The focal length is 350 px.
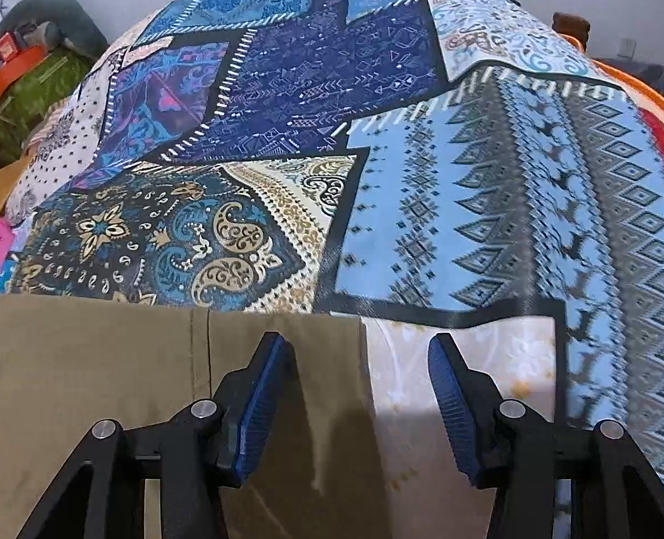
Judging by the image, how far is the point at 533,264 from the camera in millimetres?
112

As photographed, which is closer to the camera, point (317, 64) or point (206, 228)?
point (206, 228)

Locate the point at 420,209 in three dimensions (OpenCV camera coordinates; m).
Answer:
(0.038, -0.026, 0.145)

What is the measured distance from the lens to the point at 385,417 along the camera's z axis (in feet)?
0.361

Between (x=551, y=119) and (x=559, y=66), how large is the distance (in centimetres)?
5.9

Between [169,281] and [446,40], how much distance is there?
22.3 centimetres

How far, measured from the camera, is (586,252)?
107 mm

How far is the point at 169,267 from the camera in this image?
0.452 ft

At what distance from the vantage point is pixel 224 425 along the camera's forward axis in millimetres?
75

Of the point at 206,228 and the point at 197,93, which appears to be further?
the point at 197,93

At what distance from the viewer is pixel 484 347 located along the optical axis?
10.9cm

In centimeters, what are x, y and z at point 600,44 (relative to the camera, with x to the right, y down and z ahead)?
(101.6, -85.8, 81.9)

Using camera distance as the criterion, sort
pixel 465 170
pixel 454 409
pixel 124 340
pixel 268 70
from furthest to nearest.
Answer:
pixel 268 70 > pixel 465 170 > pixel 124 340 > pixel 454 409

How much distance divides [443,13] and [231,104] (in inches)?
7.77

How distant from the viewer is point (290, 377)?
0.109 m

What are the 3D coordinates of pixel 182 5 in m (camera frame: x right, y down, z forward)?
(-0.234, -0.391, 0.377)

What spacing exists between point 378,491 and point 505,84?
195mm

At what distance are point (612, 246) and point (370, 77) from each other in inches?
7.48

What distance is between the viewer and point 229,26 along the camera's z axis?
1.107 ft

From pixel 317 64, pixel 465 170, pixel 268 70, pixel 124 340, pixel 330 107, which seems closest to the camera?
pixel 124 340

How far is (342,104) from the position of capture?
0.722ft

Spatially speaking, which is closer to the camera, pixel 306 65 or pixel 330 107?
pixel 330 107

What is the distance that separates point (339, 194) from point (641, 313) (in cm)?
14.0
